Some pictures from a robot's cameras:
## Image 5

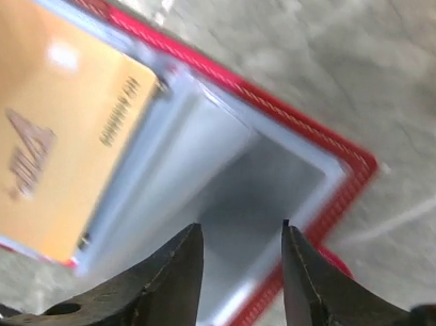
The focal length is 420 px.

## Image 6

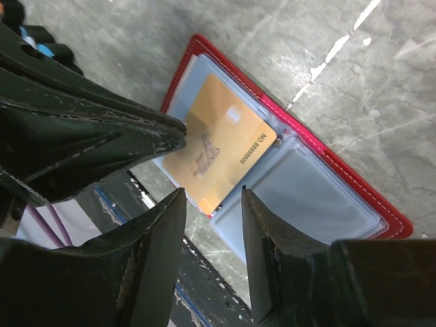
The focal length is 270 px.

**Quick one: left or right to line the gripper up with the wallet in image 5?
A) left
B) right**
A

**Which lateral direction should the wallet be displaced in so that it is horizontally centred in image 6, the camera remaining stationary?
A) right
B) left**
B

